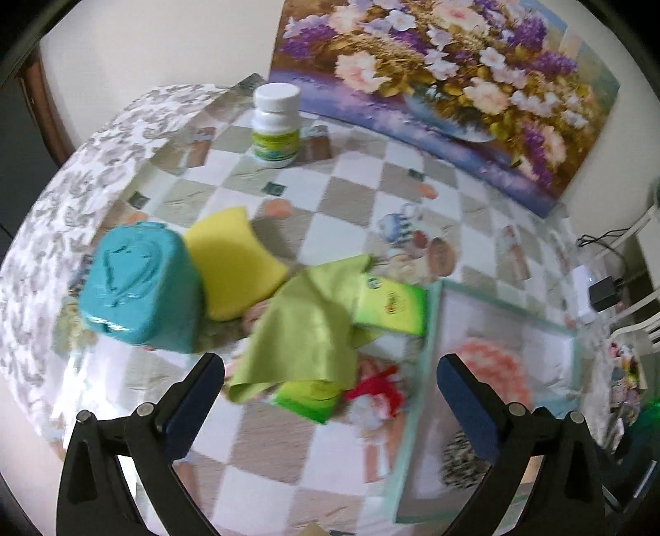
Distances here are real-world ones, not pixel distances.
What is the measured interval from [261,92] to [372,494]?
41.4cm

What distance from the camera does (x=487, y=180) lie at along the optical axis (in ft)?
1.219

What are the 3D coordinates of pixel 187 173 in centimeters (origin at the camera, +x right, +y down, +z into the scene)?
(-18.6, -14.3, 27.2)

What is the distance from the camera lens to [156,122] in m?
0.319

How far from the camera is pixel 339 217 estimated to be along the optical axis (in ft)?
0.915

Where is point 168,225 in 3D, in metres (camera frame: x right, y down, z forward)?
(-0.182, -0.065, 0.240)

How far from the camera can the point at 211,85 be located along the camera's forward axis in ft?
1.280

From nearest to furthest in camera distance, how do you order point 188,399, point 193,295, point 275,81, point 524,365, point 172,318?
1. point 188,399
2. point 172,318
3. point 193,295
4. point 524,365
5. point 275,81

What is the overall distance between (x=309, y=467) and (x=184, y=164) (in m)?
0.379

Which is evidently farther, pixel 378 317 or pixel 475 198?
pixel 475 198

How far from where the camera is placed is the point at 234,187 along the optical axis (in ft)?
0.903

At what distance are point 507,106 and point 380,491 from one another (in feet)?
1.784

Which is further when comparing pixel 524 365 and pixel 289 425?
pixel 524 365

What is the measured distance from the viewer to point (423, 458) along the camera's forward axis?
182 mm

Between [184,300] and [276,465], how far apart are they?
15.3 centimetres

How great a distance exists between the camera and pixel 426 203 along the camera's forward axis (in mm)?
312

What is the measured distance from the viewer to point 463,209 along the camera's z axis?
12.65 inches

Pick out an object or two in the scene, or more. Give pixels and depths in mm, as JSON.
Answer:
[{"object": "yellow sponge", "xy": [235, 264], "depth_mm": 205}, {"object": "teal container", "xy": [140, 284], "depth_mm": 125}, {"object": "tray", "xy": [432, 330], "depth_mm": 208}]
